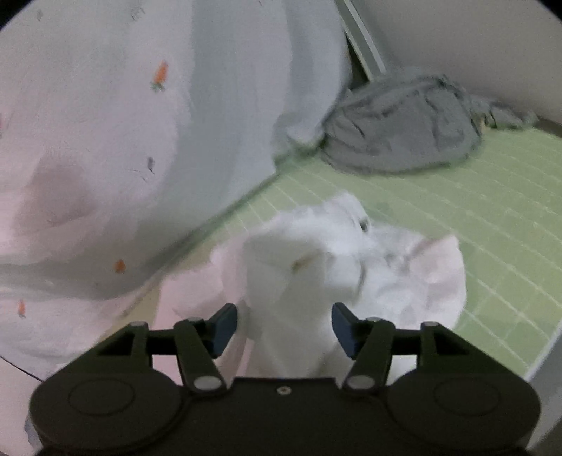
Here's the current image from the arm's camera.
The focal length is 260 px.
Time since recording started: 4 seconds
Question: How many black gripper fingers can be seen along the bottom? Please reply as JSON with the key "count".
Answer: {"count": 2}

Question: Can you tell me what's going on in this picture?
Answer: A black robotic gripper is in front of crumpled white fabric on a green surface, with more fabric lying around it.

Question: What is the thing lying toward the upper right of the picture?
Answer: It is a crumpled piece of grey fabric.

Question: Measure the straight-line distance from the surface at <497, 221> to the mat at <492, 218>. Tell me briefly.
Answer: They're about 1.0 centimetres apart.

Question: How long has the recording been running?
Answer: 4 seconds

